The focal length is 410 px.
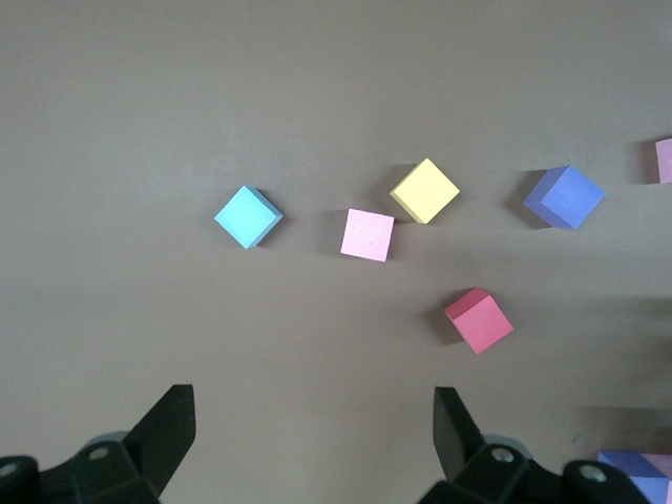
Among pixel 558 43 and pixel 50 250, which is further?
pixel 50 250

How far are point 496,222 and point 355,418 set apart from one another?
0.366 metres

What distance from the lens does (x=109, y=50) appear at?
1.886 feet

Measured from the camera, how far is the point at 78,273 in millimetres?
615

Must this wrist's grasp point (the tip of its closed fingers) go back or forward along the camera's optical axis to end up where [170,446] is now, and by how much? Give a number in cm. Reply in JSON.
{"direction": "back", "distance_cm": 3.3}

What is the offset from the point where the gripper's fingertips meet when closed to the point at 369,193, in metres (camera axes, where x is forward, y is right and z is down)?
(0.425, 0.053, -0.153)

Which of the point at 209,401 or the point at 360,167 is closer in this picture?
the point at 360,167

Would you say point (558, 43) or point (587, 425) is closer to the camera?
point (558, 43)

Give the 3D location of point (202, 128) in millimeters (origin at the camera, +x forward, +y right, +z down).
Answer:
(585, -198, -184)

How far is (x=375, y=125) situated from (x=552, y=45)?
26.7 centimetres

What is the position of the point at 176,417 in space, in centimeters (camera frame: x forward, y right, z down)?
(13.6, -5.5, 5.4)

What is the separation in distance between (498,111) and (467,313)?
286 millimetres

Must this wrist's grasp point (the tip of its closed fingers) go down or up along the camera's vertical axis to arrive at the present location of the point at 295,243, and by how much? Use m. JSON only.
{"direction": "up", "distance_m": 0.082}

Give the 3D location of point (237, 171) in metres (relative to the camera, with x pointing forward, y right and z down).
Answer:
(0.591, -0.147, -0.123)

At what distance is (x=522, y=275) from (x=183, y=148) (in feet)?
1.737

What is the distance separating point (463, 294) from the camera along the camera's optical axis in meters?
0.602

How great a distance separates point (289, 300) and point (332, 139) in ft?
0.804

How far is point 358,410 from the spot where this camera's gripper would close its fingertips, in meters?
0.499

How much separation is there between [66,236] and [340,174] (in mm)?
423

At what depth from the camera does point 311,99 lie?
57.6 cm

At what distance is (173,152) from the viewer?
1.935 ft

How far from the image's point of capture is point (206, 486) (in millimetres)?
652

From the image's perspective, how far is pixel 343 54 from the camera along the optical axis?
56.8 cm

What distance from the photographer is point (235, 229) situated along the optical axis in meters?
0.540

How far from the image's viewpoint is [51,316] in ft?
2.048
